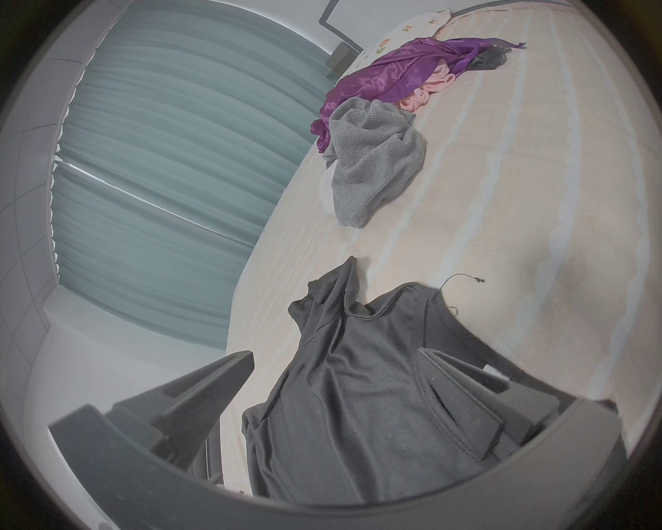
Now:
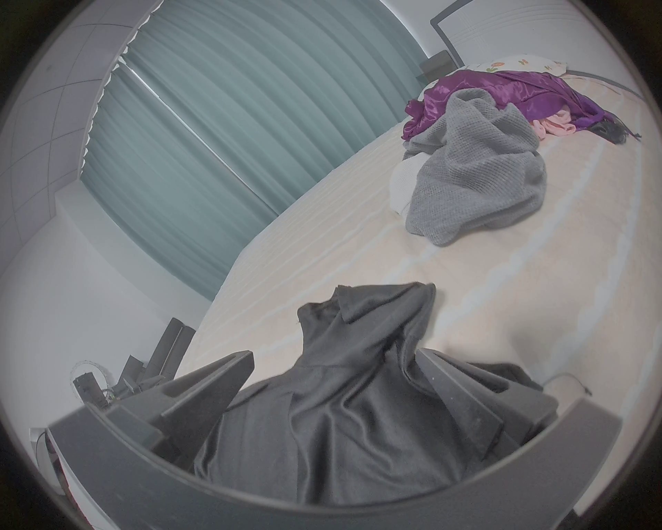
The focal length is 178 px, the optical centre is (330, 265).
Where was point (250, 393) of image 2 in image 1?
[279, 386]
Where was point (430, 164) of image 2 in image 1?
[336, 173]
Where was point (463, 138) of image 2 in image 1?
[345, 149]
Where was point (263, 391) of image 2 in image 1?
[287, 379]
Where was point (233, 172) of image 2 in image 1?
[199, 224]
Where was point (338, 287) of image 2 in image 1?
[309, 283]
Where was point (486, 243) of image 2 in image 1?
[387, 213]
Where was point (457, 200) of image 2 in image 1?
[355, 194]
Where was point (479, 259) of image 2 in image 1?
[384, 226]
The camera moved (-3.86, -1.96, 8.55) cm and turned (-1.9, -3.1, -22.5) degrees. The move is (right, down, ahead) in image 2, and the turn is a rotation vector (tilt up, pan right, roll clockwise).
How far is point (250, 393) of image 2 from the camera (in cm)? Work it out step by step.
In image 1: (279, 386)
Lens distortion: too large to triangulate
Depth: about 20.4 cm
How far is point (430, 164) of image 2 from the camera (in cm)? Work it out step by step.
In image 1: (336, 173)
Lens distortion: too large to triangulate
Depth: about 17.9 cm
